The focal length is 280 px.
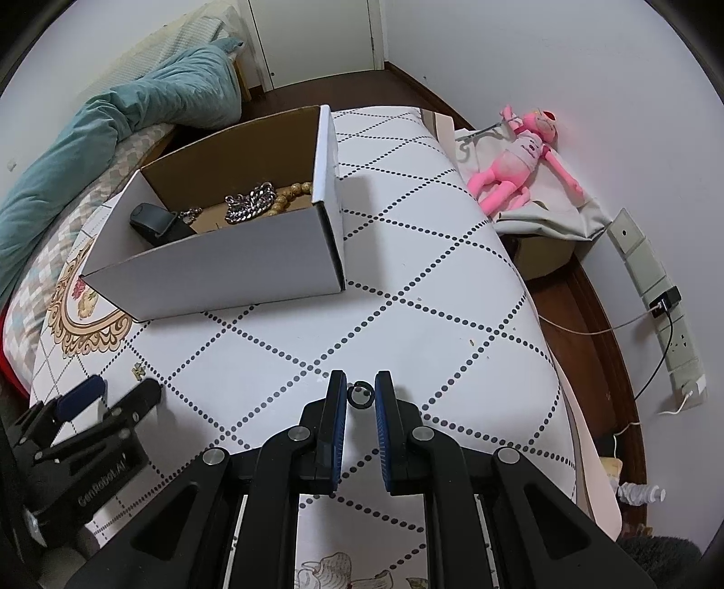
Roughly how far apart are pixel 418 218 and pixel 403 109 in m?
0.21

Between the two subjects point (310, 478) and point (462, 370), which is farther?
point (462, 370)

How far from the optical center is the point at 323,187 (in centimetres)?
11.0

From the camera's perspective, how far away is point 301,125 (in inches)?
6.79

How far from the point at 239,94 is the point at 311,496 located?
5.441ft

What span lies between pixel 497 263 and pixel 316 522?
0.615 ft

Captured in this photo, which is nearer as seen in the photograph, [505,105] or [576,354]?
[576,354]

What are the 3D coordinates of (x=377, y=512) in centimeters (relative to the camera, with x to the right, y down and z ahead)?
(0.9, 10.1, 11.1)

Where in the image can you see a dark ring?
[361,395]

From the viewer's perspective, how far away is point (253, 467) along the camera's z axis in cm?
6.6

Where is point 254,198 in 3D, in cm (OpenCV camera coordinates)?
(-9.0, -9.3, 21.3)

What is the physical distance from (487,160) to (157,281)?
738mm

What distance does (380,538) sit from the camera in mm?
104

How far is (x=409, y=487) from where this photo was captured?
63 millimetres

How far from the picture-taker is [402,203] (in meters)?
0.20

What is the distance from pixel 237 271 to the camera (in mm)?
139

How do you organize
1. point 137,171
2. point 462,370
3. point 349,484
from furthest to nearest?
point 137,171 > point 462,370 > point 349,484

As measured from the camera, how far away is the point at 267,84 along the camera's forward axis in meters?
1.51
